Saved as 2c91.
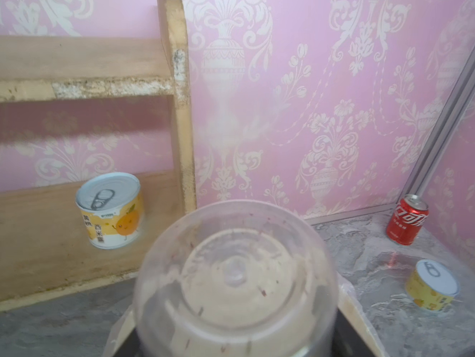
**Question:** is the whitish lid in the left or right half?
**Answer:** Right

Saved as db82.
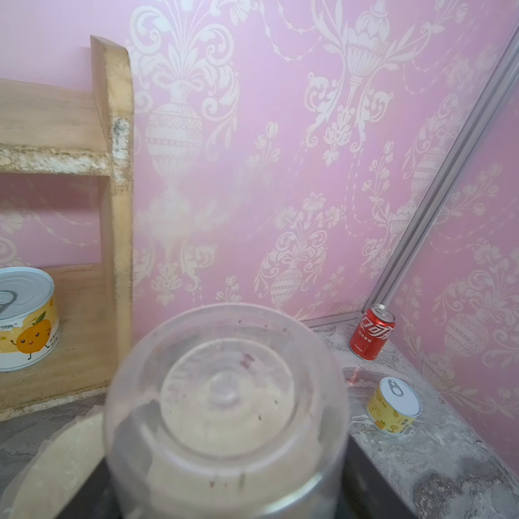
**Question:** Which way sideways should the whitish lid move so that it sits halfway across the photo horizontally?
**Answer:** Right

